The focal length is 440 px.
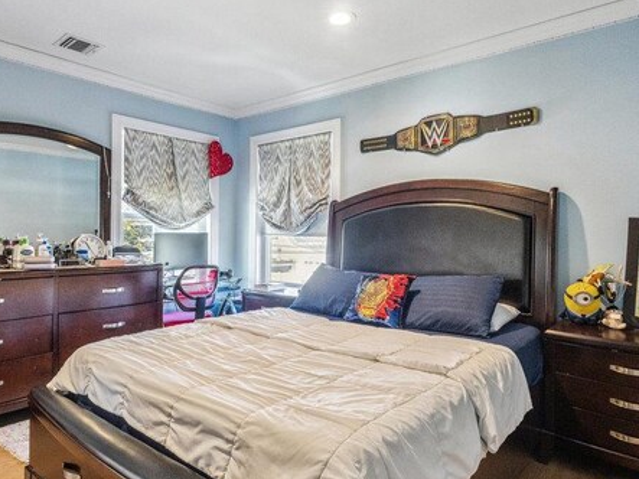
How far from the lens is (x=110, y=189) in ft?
12.0

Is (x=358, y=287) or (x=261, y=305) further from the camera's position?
(x=261, y=305)

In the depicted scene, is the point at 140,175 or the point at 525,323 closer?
the point at 525,323

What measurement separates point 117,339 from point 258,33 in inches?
84.5

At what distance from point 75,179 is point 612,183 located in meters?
3.79

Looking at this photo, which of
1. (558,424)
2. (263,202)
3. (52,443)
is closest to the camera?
(52,443)

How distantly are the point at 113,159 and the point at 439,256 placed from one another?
110 inches

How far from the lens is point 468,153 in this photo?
326 cm

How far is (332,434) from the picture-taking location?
1.18 metres

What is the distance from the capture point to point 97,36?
9.68 ft

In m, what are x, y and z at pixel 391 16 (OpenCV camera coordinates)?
(0.43, -1.37, 2.75)

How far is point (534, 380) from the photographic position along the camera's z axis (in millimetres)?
2451

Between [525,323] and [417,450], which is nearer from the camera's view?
[417,450]

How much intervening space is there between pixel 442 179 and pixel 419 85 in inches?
31.0

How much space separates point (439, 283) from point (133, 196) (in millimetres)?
2675

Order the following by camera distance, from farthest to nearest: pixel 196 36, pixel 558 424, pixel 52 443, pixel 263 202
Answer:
pixel 263 202 → pixel 196 36 → pixel 558 424 → pixel 52 443

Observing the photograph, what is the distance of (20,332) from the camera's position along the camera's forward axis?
2.73 m

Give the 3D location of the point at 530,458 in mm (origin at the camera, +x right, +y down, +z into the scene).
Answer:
(1152, 1204, 2489)

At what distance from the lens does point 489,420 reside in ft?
5.54

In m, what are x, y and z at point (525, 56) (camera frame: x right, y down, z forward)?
(1.36, -1.21, 3.04)

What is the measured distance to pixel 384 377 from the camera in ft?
5.57

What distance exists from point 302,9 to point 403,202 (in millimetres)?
1527

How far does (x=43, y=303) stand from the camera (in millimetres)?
2841
